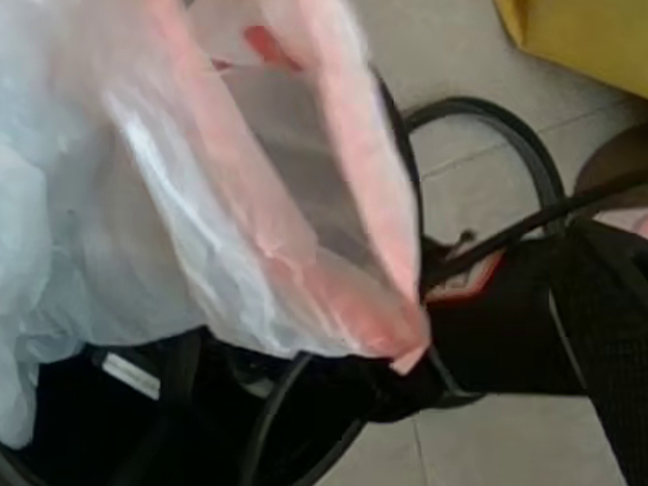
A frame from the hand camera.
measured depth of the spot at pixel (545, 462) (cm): 101.8
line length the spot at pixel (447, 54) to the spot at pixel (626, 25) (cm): 12.9
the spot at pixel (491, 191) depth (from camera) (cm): 94.4
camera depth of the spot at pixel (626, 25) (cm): 87.2
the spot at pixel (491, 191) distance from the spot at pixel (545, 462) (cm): 26.2
